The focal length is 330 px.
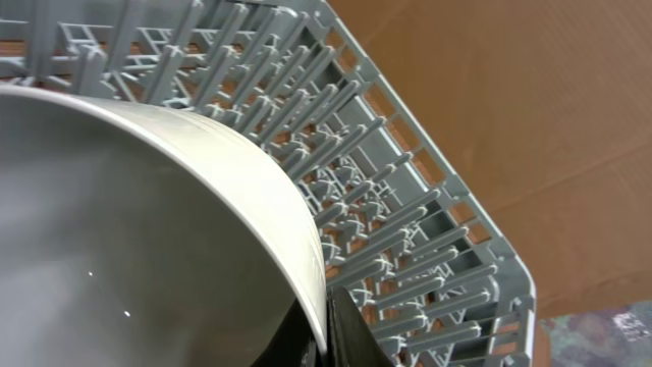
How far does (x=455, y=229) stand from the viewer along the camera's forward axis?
1.335 feet

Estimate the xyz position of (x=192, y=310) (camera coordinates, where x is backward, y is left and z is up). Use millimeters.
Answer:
(-148, 59, -58)

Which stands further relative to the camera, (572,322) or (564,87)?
(572,322)

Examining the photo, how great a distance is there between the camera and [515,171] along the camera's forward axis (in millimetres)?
516

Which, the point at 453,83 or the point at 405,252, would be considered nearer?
the point at 405,252

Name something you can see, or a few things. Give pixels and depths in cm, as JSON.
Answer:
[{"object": "bowl", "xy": [153, 254], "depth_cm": 14.6}]

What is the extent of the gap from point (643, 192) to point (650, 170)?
0.099ft

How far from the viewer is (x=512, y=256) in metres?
0.40

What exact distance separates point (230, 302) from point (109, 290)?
53mm

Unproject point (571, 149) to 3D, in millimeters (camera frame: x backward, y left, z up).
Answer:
(-471, -357, 47)

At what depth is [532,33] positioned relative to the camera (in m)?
0.46

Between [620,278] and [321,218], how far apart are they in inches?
18.94

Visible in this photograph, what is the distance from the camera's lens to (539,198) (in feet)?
1.67

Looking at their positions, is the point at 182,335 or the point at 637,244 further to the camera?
the point at 637,244

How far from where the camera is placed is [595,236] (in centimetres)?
48.6

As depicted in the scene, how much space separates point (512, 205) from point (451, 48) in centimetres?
27.0

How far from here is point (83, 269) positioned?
0.451 feet

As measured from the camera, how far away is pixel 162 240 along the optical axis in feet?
0.48
